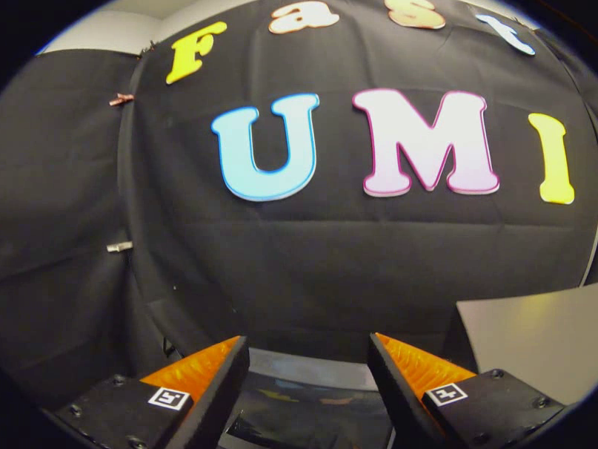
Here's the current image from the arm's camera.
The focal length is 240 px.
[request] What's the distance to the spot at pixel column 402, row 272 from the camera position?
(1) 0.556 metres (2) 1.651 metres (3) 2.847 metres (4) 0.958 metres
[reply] 1
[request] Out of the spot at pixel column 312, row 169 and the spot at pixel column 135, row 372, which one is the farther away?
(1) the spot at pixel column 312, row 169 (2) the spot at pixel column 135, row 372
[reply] 2
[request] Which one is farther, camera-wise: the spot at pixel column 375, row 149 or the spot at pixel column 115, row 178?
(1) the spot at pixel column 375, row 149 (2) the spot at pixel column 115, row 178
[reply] 2
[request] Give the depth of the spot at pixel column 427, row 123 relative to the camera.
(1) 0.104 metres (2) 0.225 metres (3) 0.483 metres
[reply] 3
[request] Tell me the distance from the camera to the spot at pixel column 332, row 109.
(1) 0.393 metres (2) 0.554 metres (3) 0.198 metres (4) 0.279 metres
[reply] 2
